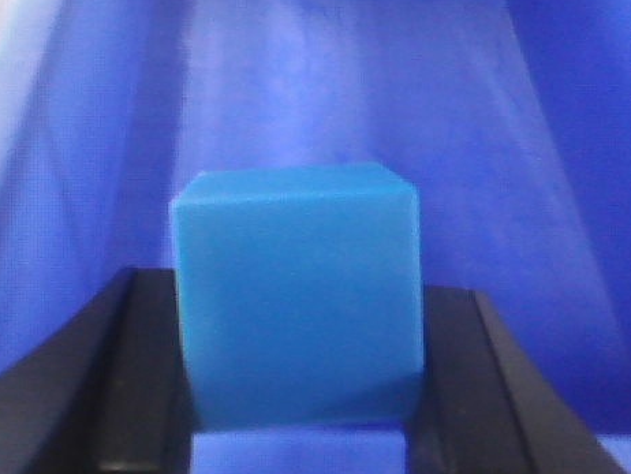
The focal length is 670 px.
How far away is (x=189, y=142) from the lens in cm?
44.0

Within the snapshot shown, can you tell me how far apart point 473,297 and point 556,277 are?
0.33m

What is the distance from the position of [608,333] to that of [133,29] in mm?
349

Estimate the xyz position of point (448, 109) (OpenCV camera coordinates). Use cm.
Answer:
(9.8, -9.4, 49.9)

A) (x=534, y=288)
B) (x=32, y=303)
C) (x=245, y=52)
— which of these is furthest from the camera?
(x=245, y=52)

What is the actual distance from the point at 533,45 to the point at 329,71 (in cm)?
16.6

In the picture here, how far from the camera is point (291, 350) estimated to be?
0.10 m

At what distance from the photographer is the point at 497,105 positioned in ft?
1.67

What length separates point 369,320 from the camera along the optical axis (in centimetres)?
9.8

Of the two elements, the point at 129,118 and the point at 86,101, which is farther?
the point at 129,118

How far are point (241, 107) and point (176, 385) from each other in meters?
0.39

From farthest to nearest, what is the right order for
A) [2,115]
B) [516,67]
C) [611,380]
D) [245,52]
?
[516,67]
[245,52]
[611,380]
[2,115]

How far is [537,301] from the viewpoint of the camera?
413mm

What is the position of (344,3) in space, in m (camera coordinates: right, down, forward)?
(0.025, -0.195, 0.555)

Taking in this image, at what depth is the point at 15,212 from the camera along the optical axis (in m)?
0.23

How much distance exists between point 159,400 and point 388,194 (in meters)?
0.04

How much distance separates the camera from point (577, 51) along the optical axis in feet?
1.56

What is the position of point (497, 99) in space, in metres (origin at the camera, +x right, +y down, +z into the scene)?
(0.138, -0.105, 0.514)

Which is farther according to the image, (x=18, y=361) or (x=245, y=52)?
(x=245, y=52)

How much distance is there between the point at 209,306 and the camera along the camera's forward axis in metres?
0.10

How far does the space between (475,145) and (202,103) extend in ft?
0.64

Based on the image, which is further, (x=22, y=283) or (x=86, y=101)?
(x=86, y=101)

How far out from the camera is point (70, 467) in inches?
2.93
